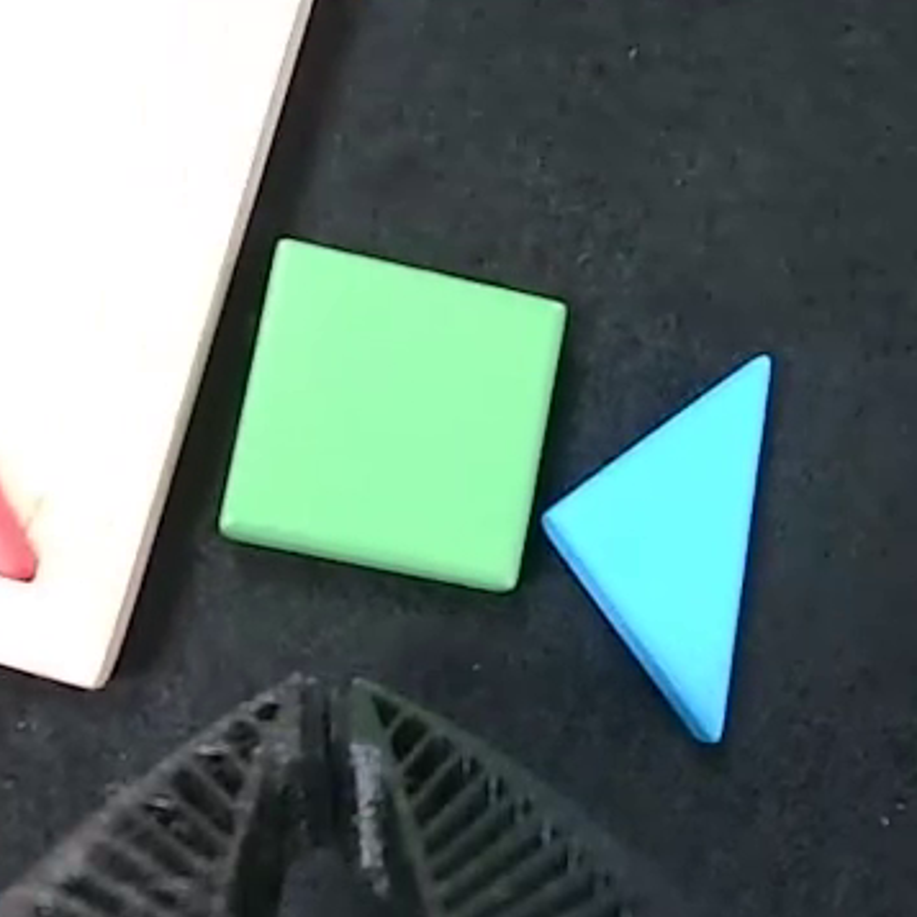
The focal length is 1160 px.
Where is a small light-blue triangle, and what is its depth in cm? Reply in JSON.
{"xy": [648, 532], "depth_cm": 14.6}
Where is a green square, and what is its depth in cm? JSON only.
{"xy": [401, 384], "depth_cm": 14.3}
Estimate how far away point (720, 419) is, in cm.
14.8
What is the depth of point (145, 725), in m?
0.147
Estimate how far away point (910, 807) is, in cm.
15.6
